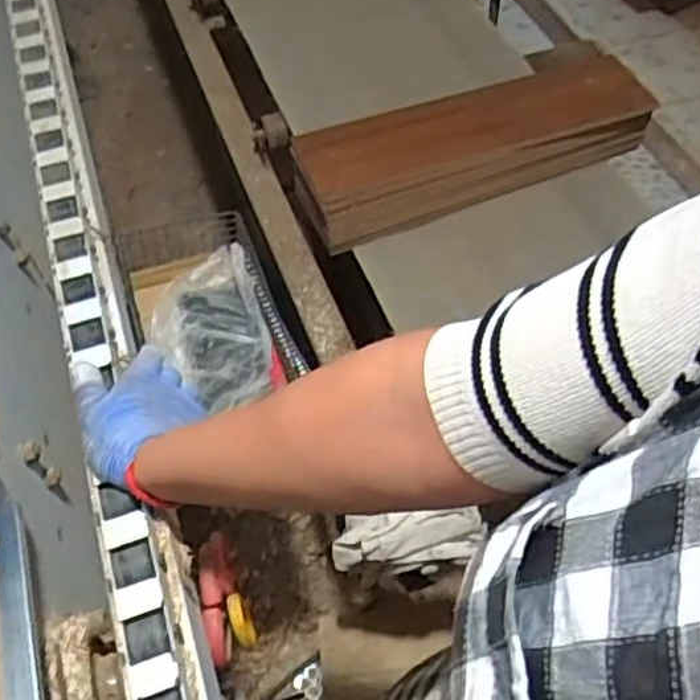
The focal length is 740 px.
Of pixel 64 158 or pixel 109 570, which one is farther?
pixel 64 158

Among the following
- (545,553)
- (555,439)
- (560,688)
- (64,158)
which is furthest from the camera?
(64,158)

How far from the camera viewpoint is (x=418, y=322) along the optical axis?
3.032ft

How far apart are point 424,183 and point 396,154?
51 millimetres

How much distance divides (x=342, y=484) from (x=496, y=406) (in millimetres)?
120

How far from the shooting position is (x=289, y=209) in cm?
109.5

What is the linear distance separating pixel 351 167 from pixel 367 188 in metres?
0.04

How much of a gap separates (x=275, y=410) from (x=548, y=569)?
0.666 feet

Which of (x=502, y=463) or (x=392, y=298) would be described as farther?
(x=392, y=298)

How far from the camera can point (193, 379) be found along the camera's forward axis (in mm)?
734

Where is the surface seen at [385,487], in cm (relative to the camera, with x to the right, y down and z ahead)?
(1.9, 7.3, 39.2)

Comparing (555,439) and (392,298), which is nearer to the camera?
(555,439)

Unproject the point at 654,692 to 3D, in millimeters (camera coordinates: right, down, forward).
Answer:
(87, 98, 211)

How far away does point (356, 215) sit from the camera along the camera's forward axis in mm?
933

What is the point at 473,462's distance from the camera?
13.70 inches

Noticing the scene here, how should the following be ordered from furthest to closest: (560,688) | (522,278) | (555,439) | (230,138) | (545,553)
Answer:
(230,138) > (522,278) > (555,439) > (545,553) > (560,688)

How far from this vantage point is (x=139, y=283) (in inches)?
32.63

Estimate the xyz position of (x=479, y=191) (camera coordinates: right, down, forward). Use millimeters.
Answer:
(176, -216, 999)

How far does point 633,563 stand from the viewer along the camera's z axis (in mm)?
241

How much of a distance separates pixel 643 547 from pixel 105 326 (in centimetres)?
49.4

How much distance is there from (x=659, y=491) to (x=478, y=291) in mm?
757

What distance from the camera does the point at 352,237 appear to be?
955 mm

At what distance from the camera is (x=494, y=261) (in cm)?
106.0
